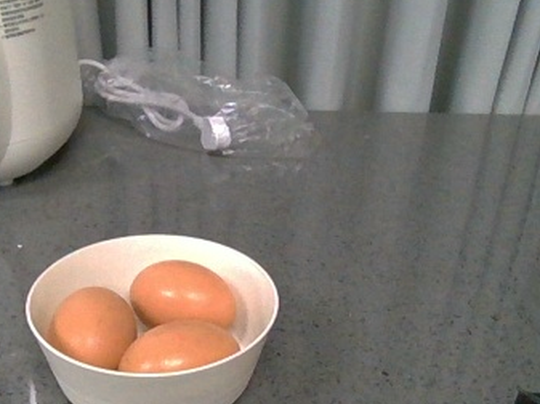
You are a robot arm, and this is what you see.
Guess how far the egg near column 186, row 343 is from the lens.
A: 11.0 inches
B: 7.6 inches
A: 11.0 inches

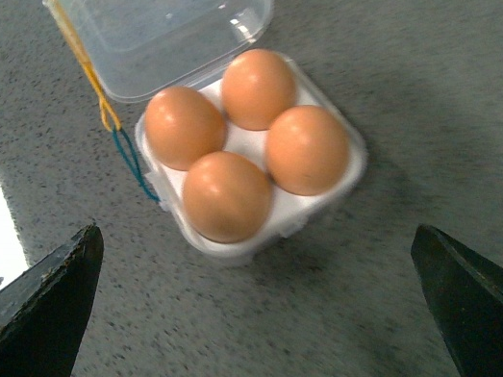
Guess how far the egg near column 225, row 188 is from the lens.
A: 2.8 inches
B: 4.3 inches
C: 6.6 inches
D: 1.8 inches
C: 6.6 inches

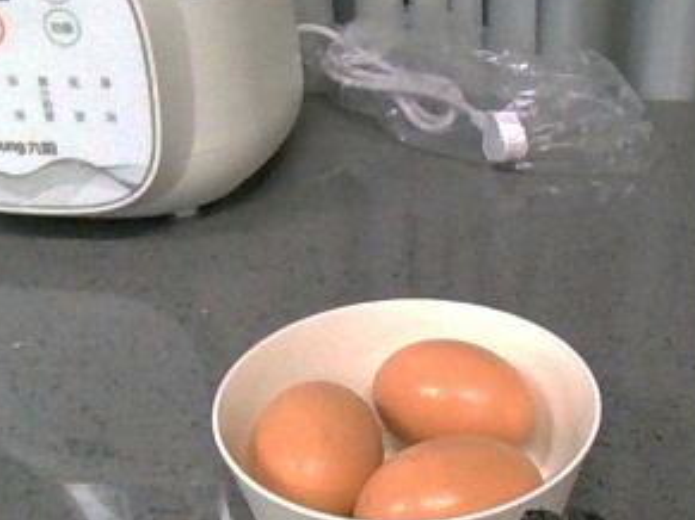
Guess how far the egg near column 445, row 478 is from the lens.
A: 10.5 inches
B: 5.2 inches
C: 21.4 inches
A: 10.5 inches

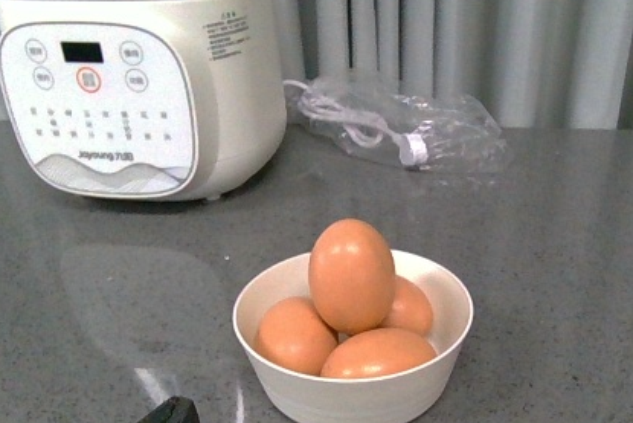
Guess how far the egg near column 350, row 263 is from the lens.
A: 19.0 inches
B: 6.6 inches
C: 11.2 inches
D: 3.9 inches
C: 11.2 inches

